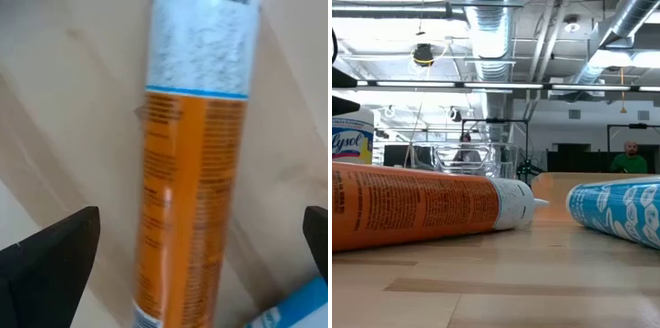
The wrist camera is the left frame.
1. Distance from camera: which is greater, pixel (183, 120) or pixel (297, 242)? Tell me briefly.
Pixel (297, 242) lies farther out.
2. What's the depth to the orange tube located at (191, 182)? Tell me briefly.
That's 13.2 cm.
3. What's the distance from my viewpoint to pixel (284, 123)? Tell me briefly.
It's about 17.3 cm away.
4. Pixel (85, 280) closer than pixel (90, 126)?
Yes
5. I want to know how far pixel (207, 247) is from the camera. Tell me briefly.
It's roughly 14.5 cm from the lens.
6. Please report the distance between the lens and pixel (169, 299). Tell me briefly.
I'd estimate 15.0 cm.
